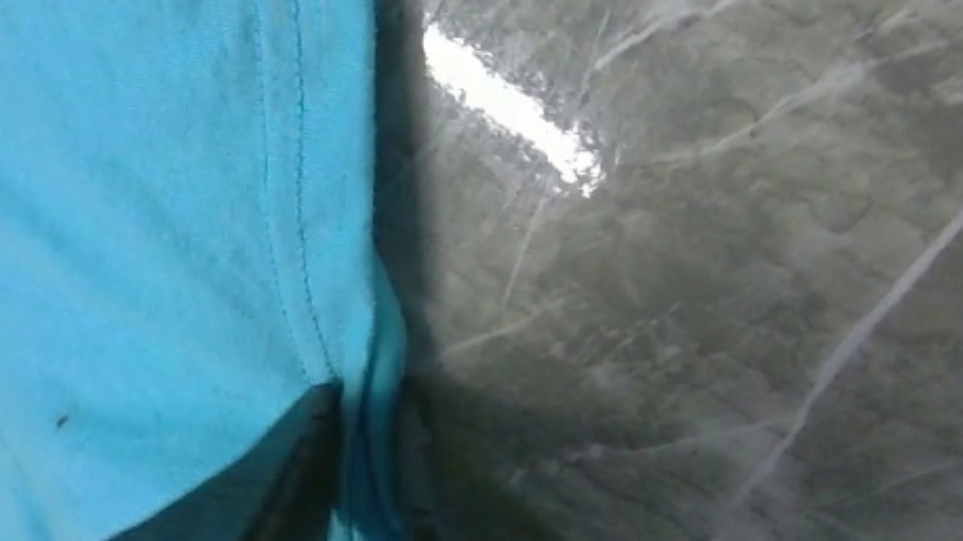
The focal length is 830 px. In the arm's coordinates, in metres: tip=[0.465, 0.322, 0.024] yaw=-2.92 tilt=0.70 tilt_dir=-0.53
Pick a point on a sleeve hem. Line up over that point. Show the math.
Sleeve hem: at (306, 118)
Going straight down, the gripper lands at: (366, 405)
Gap right in the image ≈ -0.008 m
Gap up in the image ≈ 0.051 m
Image right, in the arm's axes = (cos(yaw), sin(yaw)) = (cos(-2.92), sin(-2.92)) = (-0.976, -0.220)
Image up, in the arm's axes = (-sin(yaw), cos(yaw)) = (0.220, -0.976)
Move = gap right × image right + gap up × image up = -0.008 × (-0.976, -0.220) + 0.051 × (0.220, -0.976) = (0.019, -0.048) m
Target = tip + move = (0.465, 0.322) + (0.019, -0.048) = (0.484, 0.274) m
Length of the move = √(0.019² + (-0.048)²) = 0.052 m
Lined up before the move (within 0.02 m)? 0.052 ≥ 0.02, so no
